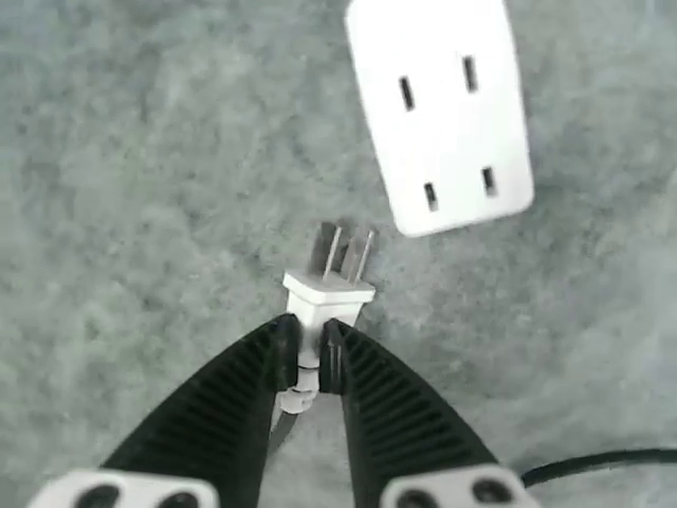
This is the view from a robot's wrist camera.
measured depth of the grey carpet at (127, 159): 0.115 meters
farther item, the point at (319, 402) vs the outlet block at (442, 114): the point at (319, 402)
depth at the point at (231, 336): 0.137 meters
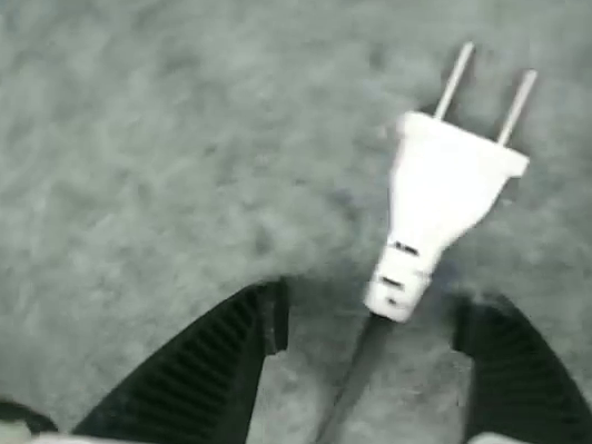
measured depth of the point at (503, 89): 0.094 meters
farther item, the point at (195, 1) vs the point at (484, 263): the point at (484, 263)
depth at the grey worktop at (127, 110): 0.103 meters
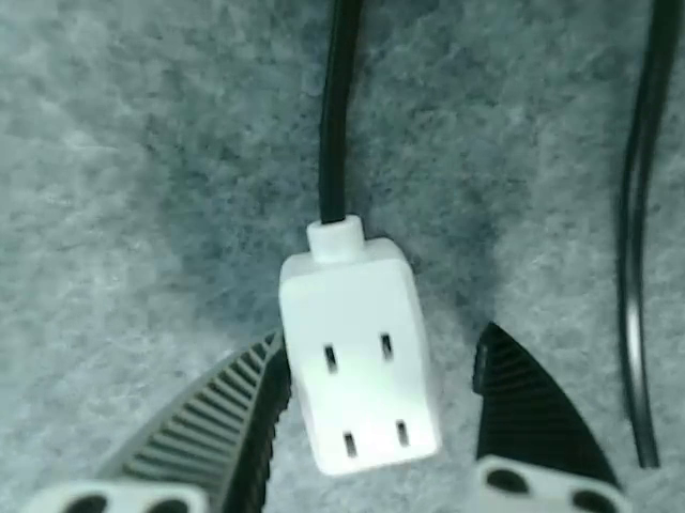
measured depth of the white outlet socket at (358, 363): 0.101 meters
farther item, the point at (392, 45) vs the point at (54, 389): the point at (54, 389)
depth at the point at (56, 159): 0.099 meters
